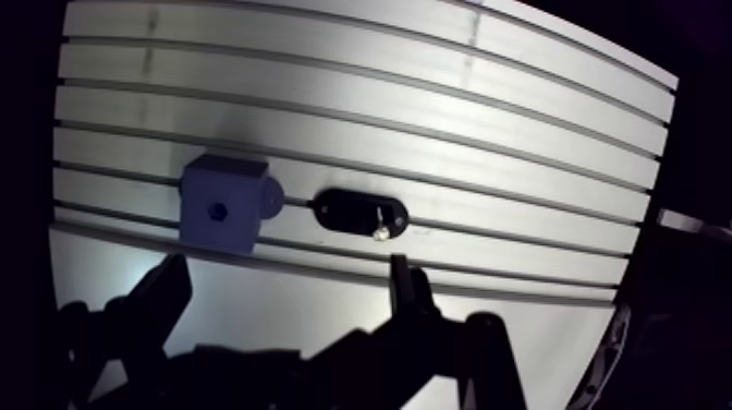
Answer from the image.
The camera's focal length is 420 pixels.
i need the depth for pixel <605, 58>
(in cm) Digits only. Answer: 43.7
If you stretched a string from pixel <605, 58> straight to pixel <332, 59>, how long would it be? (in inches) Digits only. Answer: 13.5
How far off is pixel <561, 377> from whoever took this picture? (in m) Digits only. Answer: 0.565
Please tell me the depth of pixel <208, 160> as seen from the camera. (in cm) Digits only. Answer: 39.6
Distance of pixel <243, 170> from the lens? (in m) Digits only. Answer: 0.387
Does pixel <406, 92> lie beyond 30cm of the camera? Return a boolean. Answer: True
